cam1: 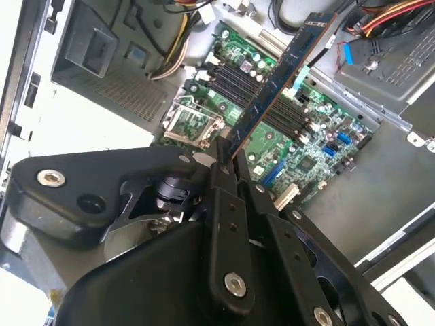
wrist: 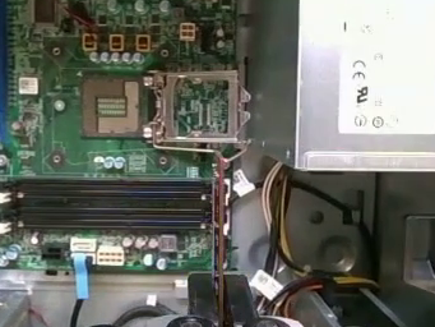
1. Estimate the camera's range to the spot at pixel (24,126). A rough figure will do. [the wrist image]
13 inches.
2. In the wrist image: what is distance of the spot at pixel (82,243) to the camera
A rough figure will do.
14 inches.
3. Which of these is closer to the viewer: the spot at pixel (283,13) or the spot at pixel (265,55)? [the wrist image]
The spot at pixel (283,13).
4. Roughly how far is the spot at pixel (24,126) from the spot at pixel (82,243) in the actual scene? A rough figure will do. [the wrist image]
4 inches.
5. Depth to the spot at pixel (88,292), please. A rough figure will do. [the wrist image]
15 inches.
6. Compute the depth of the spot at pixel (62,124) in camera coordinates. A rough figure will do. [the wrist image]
14 inches.
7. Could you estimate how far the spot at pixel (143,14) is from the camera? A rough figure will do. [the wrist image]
13 inches.
